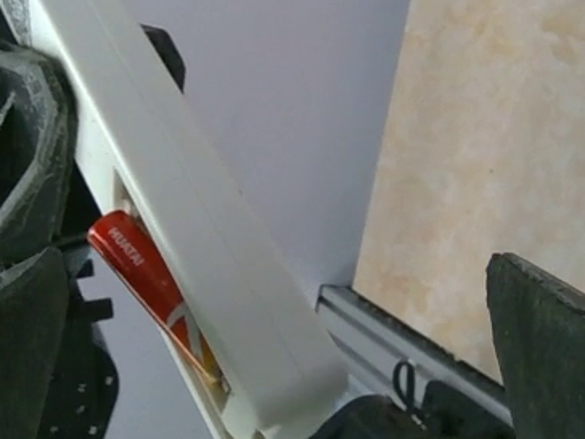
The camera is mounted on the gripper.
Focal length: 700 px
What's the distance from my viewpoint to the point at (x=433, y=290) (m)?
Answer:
Around 0.605 meters.
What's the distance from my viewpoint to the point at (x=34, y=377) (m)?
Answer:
Around 0.131 meters.
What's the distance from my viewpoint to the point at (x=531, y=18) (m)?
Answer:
Around 0.526 meters.
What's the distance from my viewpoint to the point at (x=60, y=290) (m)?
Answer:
Around 0.144 meters.
